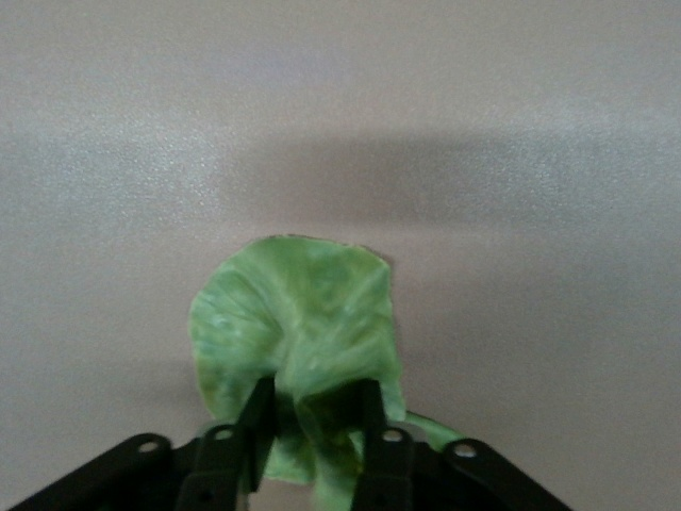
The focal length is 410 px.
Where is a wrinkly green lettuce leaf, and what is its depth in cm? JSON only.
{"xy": [296, 309], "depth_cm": 13.6}
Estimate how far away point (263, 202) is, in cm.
14.5
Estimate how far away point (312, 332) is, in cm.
13.6
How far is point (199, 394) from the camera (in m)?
0.159
